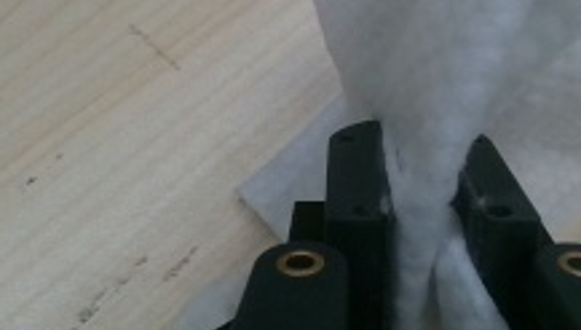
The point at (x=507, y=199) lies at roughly 7.7 centimetres from the camera.
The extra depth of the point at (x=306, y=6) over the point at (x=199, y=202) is 2.0 centimetres.
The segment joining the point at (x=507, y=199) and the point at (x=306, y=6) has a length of 8.9 centimetres.
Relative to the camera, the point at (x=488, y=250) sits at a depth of 7.5 centimetres.
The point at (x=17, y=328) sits 12.1 centimetres from the camera.
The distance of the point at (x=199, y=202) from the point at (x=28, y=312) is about 3.9 centimetres.
